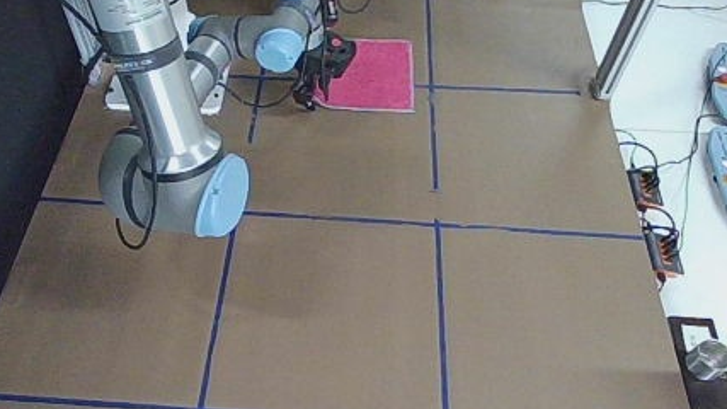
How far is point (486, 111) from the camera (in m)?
1.418
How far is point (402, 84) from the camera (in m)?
1.464
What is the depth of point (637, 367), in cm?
106.5
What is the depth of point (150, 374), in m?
1.059
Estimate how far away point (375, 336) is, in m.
1.098
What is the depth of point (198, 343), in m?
1.093
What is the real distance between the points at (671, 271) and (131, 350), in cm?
106.1
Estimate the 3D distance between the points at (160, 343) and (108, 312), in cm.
11.9
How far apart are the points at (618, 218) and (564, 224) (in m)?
0.109
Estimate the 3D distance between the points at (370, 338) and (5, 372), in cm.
62.1
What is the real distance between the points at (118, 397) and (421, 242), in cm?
61.2
